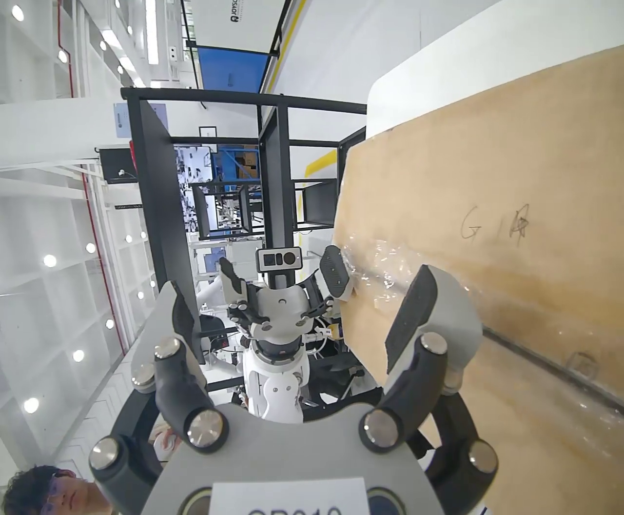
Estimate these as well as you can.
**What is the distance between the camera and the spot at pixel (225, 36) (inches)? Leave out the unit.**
73.5

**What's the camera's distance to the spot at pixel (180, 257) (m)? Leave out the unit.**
0.691

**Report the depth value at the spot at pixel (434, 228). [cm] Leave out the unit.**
14.6

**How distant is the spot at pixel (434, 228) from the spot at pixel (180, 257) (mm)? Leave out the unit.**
710

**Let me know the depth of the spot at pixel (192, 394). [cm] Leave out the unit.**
6.6

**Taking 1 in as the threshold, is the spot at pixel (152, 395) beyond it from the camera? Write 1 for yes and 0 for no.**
1

